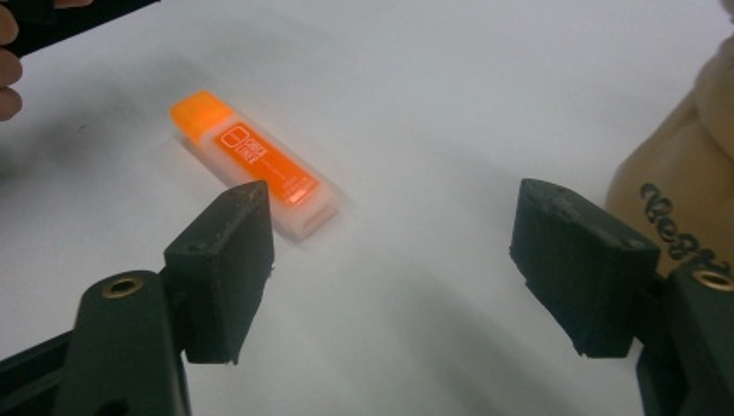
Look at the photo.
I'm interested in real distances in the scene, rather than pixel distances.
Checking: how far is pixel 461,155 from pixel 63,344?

0.159 metres

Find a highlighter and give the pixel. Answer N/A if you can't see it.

255,165

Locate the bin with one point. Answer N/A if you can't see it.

N/A

